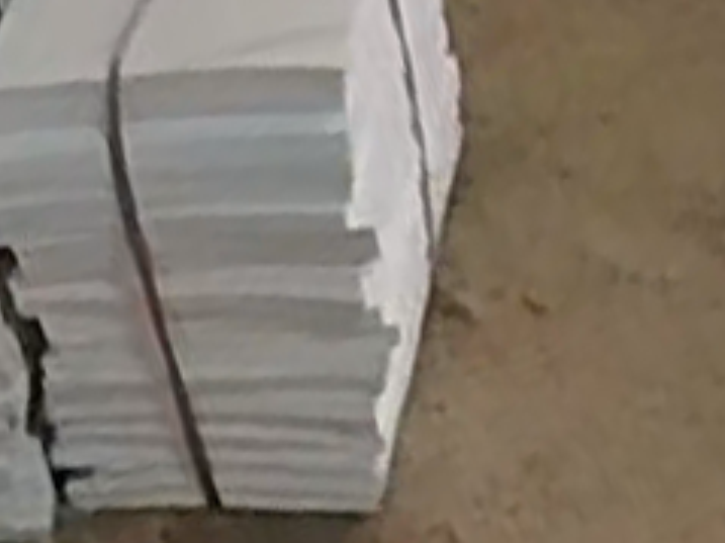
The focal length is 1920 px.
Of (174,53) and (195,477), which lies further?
(195,477)

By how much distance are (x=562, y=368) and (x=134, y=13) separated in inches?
11.40

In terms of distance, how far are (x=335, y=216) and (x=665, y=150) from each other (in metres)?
0.373

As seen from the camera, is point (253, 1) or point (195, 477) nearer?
point (253, 1)

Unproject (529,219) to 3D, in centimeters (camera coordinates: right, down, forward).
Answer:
(9.0, -2.8, 103.6)

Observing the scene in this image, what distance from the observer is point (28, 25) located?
79.5 centimetres

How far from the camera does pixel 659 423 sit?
89.9 centimetres

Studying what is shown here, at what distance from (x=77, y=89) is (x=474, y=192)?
1.115 feet

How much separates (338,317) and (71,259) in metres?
0.112

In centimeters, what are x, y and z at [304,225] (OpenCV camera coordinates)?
(-2.3, -1.8, 77.4)

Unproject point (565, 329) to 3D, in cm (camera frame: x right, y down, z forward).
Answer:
(10.2, 2.9, 96.6)

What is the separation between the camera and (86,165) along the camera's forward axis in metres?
0.770

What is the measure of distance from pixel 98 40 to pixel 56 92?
2.9cm

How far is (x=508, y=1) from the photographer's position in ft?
4.005

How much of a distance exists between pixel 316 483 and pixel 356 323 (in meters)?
0.094

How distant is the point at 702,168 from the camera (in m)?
1.076

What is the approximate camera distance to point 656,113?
1.116m

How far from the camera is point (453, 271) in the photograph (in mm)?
1001

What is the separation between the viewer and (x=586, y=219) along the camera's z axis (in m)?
1.038

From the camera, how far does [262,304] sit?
80.1 cm
